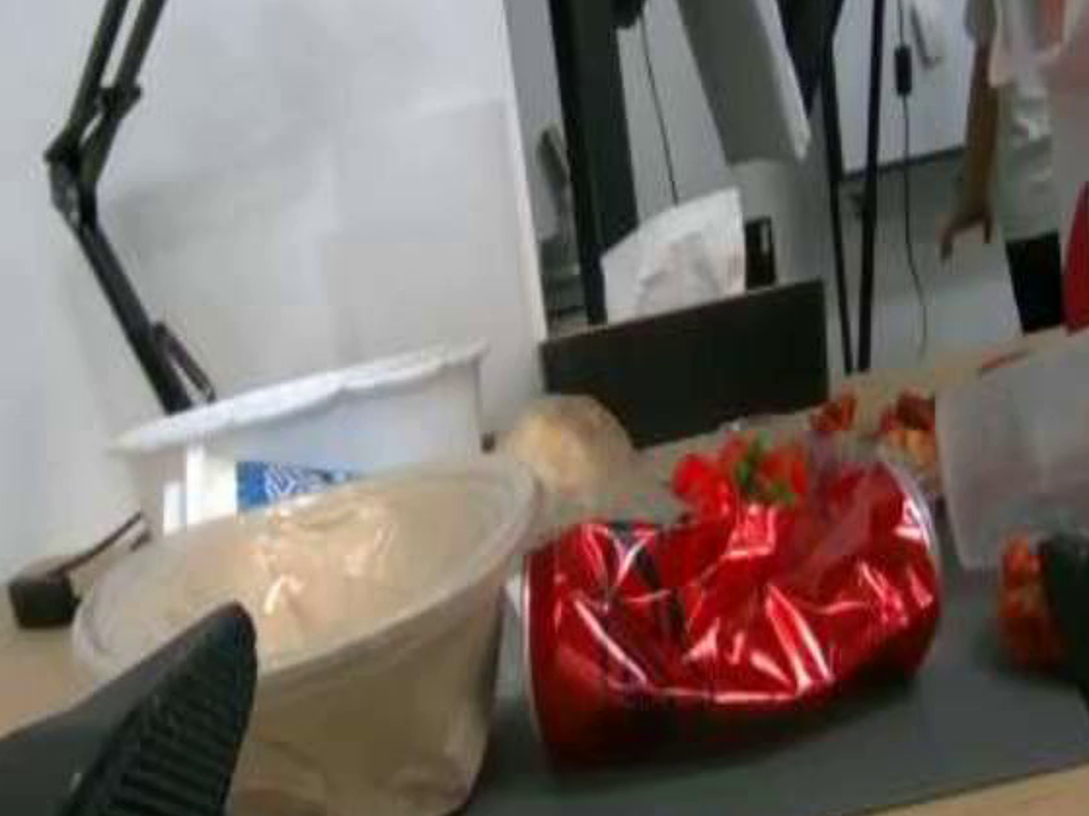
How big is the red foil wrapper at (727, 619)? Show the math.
Physical size ≈ 12.8 cm
Edge pixels: (528, 663), (937, 573)
Size in pixels = √((937 − 528)² + (663 − 573)²) = 419 px
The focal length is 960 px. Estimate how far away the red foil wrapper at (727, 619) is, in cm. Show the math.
Distance from the camera = focal length × physical size ÷ size in pixels = 960 × 12.8 ÷ 419 = 29.3 cm
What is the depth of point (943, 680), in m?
0.311
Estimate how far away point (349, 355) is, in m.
0.838
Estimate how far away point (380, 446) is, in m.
0.497
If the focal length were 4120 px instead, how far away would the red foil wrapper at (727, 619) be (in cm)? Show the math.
Distance from the camera = focal length × physical size ÷ size in pixels = 4120 × 12.8 ÷ 419 = 125.9 cm
